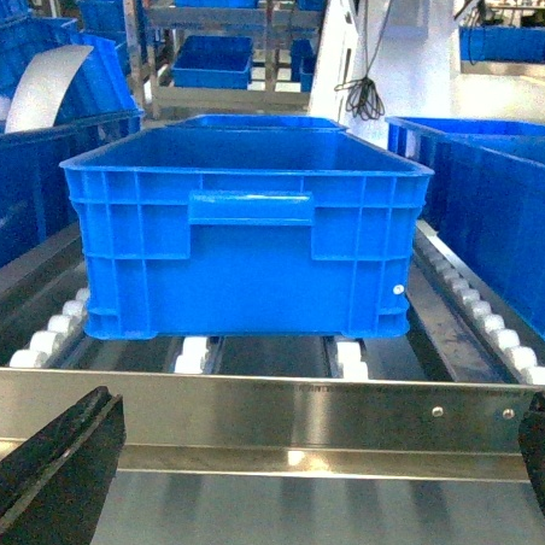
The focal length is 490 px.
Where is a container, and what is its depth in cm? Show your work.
Position in the image: (250, 220)
Edges: (82, 233), (414, 231)
Span in the image = sqrt((414 - 82)^2 + (233 - 231)^2) = 332 px
Actual span: about 29.1 cm
Distance = focal length * actual span / span in the image = 490 * 29.1 / 332 = 42.9 cm
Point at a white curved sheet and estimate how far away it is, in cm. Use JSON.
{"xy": [45, 80], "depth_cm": 72.4}
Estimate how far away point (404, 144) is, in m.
1.040
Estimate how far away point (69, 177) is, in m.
0.398
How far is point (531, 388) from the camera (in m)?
0.373
